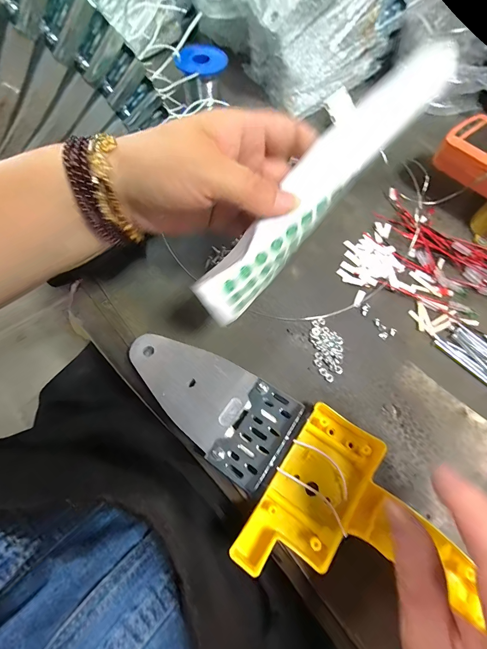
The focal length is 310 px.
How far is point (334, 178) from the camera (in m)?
0.189
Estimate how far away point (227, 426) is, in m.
0.246
